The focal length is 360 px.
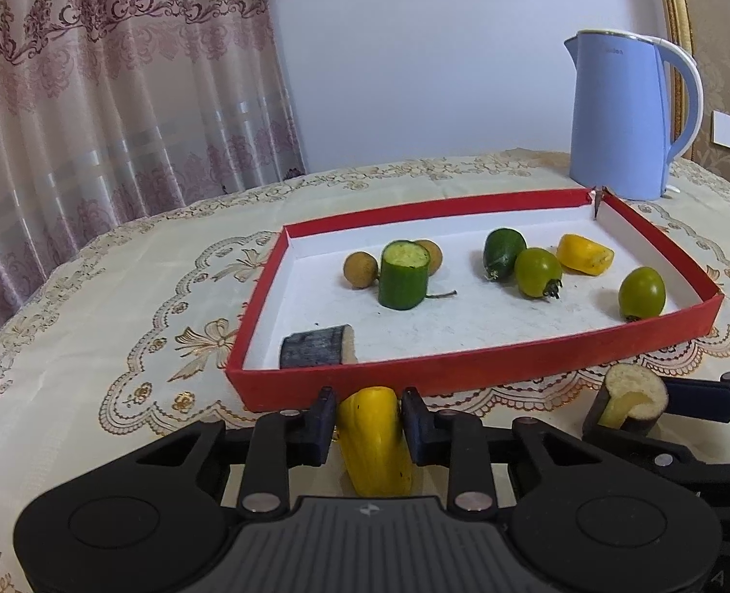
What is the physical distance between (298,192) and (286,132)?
87.7cm

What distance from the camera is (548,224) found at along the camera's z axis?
12.38 inches

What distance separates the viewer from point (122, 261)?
1.442ft

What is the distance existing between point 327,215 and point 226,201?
23.0 cm

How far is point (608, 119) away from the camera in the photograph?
34.4 cm

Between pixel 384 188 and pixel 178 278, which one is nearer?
pixel 178 278

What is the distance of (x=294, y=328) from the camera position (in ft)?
0.807

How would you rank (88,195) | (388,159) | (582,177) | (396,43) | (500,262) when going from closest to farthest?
(500,262)
(582,177)
(88,195)
(396,43)
(388,159)

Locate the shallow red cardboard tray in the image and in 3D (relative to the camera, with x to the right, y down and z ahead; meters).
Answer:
[468,362], at (0.049, 0.031, 0.165)

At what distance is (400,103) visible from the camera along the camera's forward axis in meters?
1.076

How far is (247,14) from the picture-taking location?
931 mm

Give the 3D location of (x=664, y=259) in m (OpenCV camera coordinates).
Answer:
(0.240, -0.032, 0.215)

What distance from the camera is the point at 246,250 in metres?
0.376

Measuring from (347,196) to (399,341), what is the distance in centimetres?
29.4

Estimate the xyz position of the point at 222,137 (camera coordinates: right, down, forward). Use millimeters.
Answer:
(-455, -509, 1017)

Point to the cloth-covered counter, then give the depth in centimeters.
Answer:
(129, 297), 33.9 centimeters

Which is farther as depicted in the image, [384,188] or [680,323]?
[384,188]

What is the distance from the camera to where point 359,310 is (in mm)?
251

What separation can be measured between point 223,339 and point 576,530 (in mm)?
251
